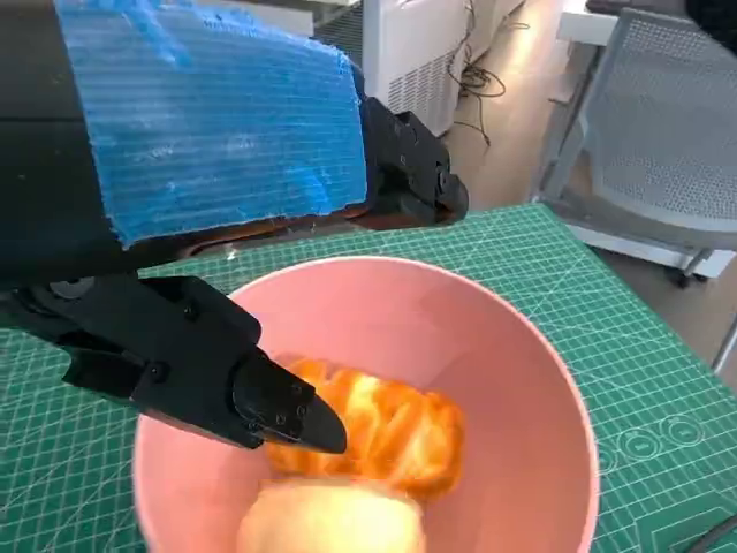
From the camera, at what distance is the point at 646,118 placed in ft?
2.994

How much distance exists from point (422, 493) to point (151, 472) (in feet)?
0.410

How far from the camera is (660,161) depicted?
93.7cm

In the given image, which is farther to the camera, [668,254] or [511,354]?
[668,254]

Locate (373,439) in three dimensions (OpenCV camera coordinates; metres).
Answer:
(0.003, 0.080, 0.226)

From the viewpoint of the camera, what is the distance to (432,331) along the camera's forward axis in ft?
0.937

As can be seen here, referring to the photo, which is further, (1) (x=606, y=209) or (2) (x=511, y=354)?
(1) (x=606, y=209)

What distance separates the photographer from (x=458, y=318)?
0.276 meters

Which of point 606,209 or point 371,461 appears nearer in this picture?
point 371,461

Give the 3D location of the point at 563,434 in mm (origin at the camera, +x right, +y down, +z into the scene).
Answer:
(91, 72, 208)

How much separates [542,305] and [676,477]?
0.498 feet

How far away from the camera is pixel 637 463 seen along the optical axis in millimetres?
282

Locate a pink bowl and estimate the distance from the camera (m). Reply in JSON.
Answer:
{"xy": [507, 381], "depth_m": 0.251}

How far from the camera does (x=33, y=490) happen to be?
0.851 ft

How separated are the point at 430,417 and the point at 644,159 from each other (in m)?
0.964

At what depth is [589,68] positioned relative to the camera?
92.8 cm

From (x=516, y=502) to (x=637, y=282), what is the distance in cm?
147.4

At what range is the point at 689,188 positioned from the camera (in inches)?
36.78
